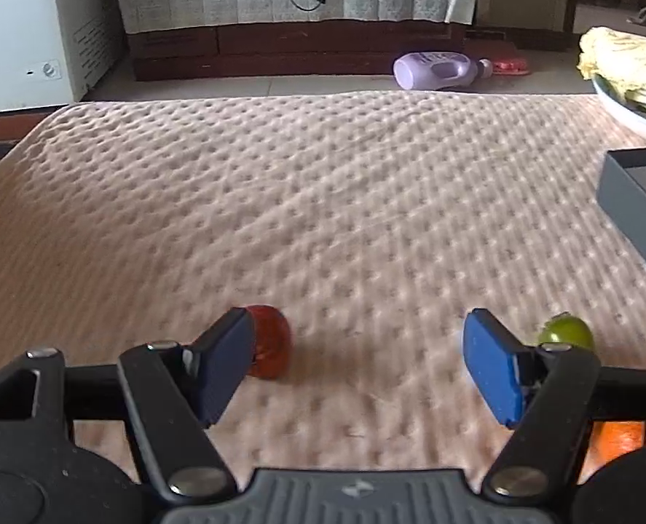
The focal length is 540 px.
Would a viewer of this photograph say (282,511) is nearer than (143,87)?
Yes

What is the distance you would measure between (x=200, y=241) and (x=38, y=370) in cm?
25.4

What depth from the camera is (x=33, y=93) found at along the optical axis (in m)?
1.522

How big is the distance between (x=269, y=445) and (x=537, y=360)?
0.502 ft

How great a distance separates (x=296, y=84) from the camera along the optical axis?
1660 millimetres

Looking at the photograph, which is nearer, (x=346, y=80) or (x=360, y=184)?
(x=360, y=184)

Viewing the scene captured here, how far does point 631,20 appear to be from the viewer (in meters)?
2.437

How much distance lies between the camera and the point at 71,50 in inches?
58.66

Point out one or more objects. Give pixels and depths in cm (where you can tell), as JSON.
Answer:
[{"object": "red fruit", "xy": [274, 341], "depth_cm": 24.5}, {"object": "orange", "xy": [620, 439], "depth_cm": 18.2}, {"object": "green fruit", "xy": [567, 332]}]

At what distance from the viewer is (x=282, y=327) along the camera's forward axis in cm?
25.3

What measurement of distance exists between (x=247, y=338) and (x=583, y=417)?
0.085 m

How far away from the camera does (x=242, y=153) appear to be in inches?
16.66

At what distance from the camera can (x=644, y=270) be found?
0.299m

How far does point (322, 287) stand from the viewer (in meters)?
0.304

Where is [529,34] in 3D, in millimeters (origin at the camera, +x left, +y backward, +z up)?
(-825, -1933, 900)

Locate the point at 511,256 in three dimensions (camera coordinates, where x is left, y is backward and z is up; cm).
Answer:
(-11.5, -32.0, 0.2)

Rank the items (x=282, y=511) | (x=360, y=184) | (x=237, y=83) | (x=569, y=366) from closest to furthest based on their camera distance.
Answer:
1. (x=282, y=511)
2. (x=569, y=366)
3. (x=360, y=184)
4. (x=237, y=83)

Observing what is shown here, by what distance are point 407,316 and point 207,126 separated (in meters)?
0.270
